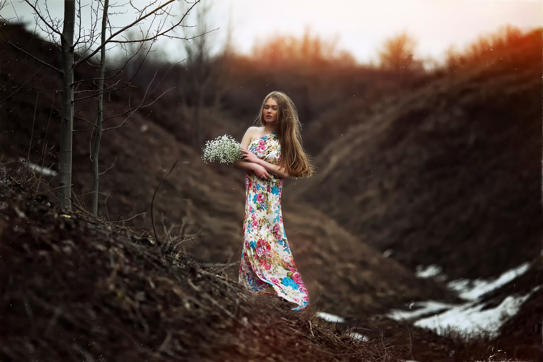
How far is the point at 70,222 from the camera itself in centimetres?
283

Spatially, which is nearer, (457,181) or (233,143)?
(233,143)

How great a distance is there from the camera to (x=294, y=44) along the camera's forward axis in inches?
1203

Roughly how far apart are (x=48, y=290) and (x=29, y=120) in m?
6.99

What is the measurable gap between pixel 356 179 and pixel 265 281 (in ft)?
46.0

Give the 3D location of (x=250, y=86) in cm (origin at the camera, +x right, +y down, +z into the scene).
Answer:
(-155, -684, 3125)

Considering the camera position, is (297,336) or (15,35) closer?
(297,336)

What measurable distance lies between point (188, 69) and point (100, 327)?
1457 cm

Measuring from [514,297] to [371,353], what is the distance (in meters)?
3.98

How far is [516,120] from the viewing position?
12773 millimetres

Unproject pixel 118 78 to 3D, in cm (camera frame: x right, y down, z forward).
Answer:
(-388, -259, 1088)

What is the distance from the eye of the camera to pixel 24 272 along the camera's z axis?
2367 mm

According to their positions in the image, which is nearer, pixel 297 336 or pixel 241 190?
pixel 297 336

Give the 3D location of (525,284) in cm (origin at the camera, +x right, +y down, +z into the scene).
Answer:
(396, 161, 671)

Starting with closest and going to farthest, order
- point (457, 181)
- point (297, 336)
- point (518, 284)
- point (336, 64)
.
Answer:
point (297, 336) < point (518, 284) < point (457, 181) < point (336, 64)

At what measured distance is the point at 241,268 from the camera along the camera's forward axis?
173 inches

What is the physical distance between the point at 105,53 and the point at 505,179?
10485mm

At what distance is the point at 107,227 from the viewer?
10.6 feet

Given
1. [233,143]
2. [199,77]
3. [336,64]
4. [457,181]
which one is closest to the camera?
[233,143]

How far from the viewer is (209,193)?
13.2 meters

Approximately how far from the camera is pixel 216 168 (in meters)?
16.9

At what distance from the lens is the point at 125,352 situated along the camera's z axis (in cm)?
229

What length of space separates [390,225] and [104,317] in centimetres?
1220
